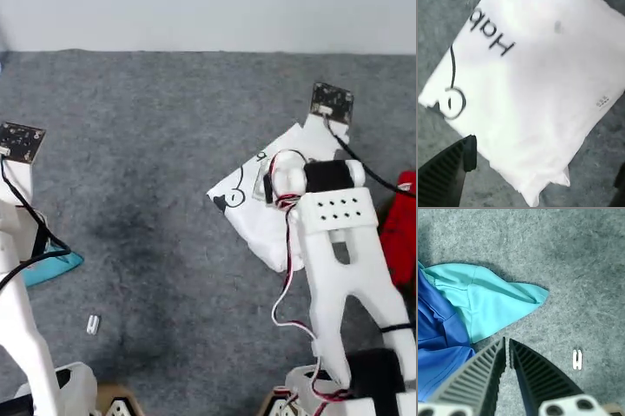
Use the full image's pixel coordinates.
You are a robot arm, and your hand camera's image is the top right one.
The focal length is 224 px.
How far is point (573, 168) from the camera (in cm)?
21.4
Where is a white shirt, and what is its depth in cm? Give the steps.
Position in the image: (544, 96)
Edge pixels: (459, 32), (597, 122)
Apparent size = sqrt((597 - 459)^2 + (122 - 32)^2) = 165 px
Real size: about 16.0 cm
Distance = focal length * real size / apparent size = 224 * 16.0 / 165 = 21.7 cm
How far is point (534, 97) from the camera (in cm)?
21.6
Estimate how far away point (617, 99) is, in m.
0.209
